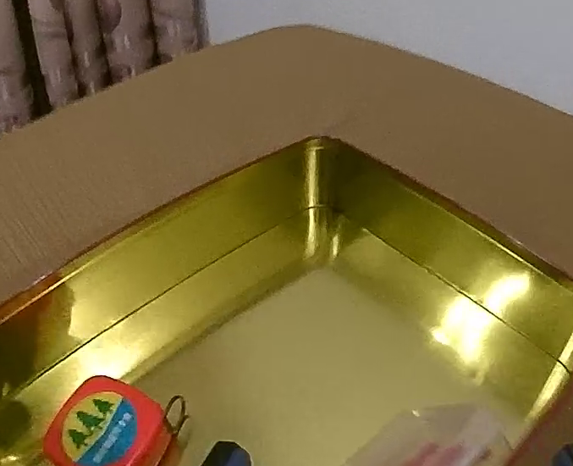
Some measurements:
[INFO] pixel (184,345) camera distance: 23.4 cm.
[INFO] pixel (57,403)-to-pixel (437,64) depth gap: 28.5 cm.
[INFO] pixel (29,144) depth value: 43.0 cm.
